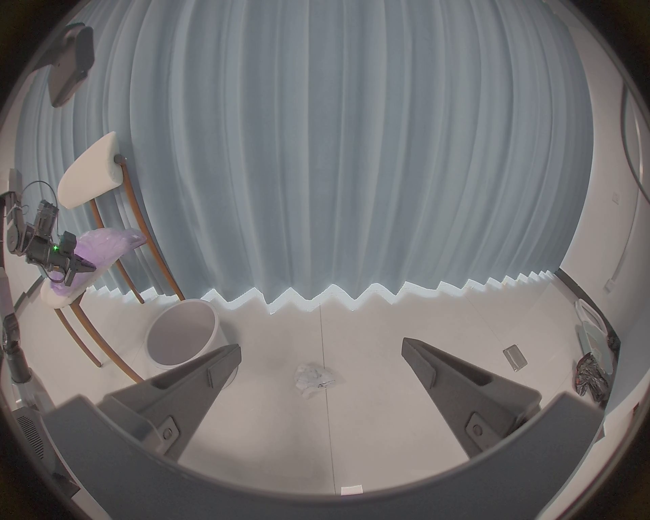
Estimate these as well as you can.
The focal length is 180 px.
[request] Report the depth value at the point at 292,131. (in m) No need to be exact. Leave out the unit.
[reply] 0.41
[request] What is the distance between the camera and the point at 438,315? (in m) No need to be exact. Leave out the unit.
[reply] 0.66
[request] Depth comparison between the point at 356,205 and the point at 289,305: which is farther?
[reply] point at 289,305
